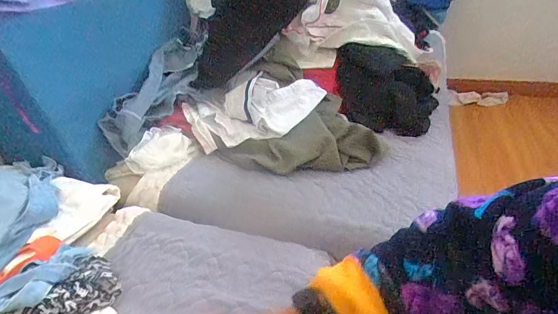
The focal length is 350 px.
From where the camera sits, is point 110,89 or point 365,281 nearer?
point 365,281

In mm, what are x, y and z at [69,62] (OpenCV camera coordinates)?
(-413, -187, 688)

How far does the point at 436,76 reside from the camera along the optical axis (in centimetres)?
87.5

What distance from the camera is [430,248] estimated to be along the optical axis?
292 millimetres

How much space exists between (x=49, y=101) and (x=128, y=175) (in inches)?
7.78

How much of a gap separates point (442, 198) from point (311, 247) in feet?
0.76

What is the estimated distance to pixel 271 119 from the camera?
0.74 meters

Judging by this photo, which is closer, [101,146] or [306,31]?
[101,146]

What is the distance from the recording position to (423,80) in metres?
0.88

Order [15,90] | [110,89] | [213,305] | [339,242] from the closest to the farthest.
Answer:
[213,305] → [339,242] → [15,90] → [110,89]

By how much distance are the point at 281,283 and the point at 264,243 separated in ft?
0.29

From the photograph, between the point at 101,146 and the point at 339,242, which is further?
the point at 101,146

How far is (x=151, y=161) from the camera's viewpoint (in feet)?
2.28

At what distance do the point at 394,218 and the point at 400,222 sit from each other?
13 mm

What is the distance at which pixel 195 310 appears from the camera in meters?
0.45

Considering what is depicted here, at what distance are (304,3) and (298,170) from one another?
0.48 meters

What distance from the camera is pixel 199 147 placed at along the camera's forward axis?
0.74 m

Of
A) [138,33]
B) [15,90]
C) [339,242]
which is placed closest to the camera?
[339,242]

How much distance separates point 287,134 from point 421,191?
0.26 metres

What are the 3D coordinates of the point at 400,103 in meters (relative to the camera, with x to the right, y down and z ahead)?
(0.329, -0.144, 0.945)

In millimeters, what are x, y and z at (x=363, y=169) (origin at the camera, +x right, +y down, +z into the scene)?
(156, 23, 644)

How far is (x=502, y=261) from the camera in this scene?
25.3cm

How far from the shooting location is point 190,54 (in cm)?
93.6
